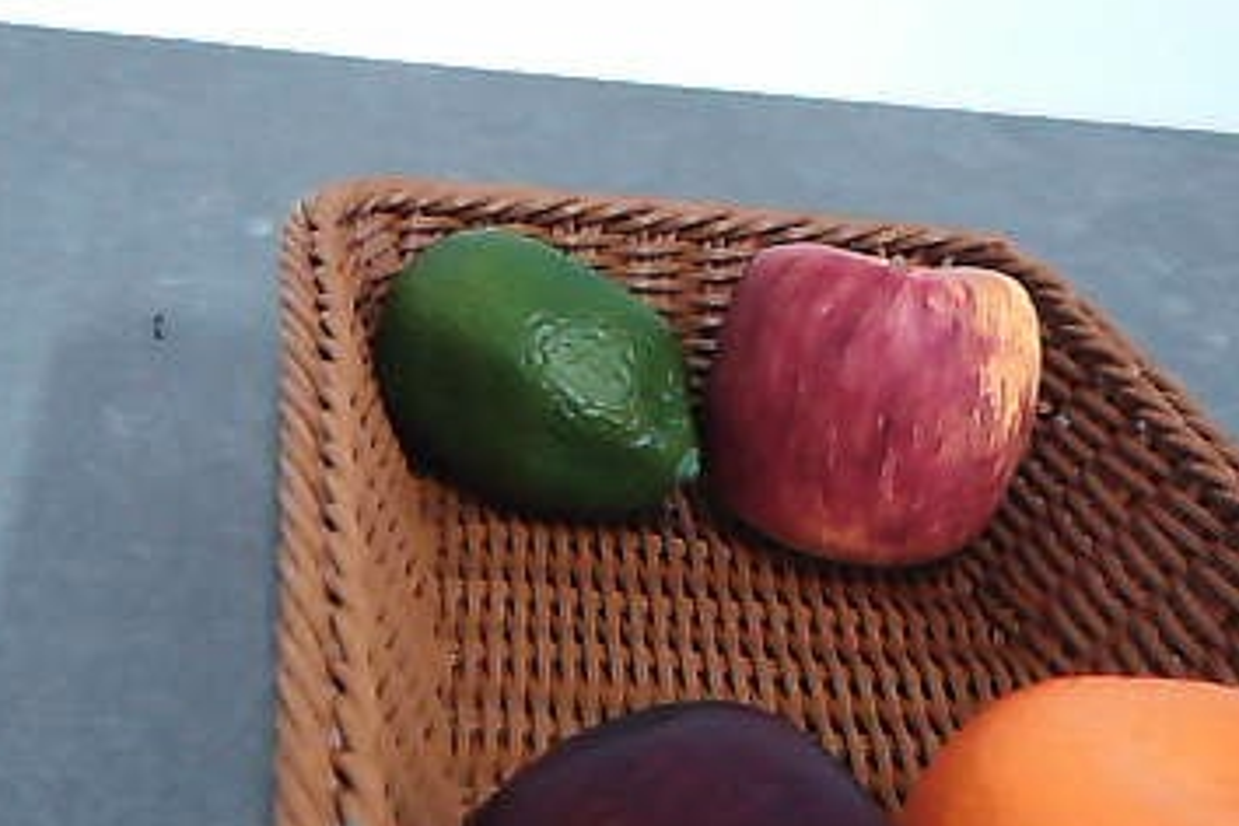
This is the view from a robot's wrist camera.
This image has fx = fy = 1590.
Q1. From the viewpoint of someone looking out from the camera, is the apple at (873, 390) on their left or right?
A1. right

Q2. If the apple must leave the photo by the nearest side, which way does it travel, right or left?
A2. right

